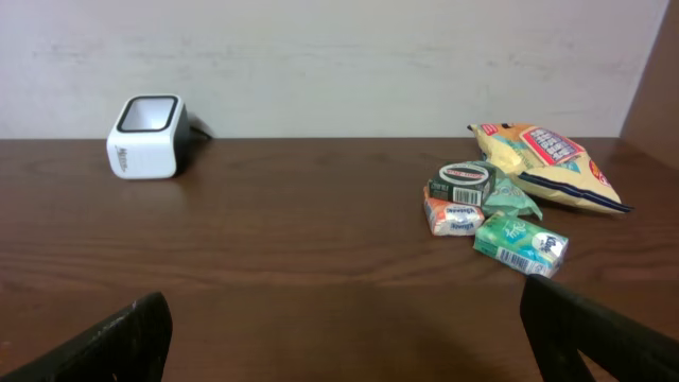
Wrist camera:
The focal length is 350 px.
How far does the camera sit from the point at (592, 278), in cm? The depth is 33.1 centimeters.
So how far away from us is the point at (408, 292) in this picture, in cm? Maybe 31.6 centimeters.
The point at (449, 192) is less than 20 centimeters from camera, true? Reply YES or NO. NO
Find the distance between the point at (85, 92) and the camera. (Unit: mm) 569 millimeters from the camera.
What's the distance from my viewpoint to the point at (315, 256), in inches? Approximately 14.0 inches.
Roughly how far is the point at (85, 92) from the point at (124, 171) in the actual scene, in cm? Approximately 20.8 centimeters.
